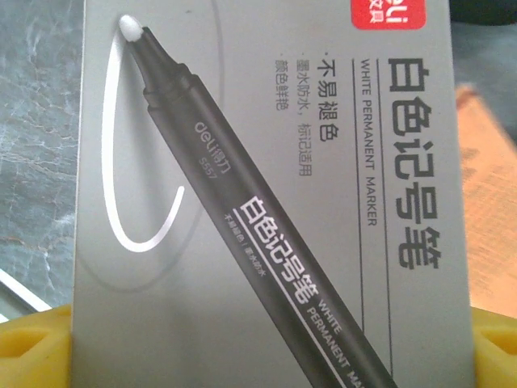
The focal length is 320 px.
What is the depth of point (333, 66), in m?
0.07
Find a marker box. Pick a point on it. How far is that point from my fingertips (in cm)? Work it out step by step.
Where the fingertips would meet: pixel (263, 310), depth ~ 9.3 cm
Marker box: pixel (333, 92), depth ~ 6.6 cm
Ahead = object depth - fingertip depth = 6.6 - 9.3 = -2.7 cm
Right of the fingertips ~ 1.4 cm
Down from the fingertips ~ -5.6 cm
Straight-line distance = sqrt(ahead**2 + right**2 + down**2) = sqrt((-2.7)**2 + 1.4**2 + (-5.6)**2) = 6.4 cm
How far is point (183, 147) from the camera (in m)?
0.06
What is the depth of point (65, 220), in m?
0.19
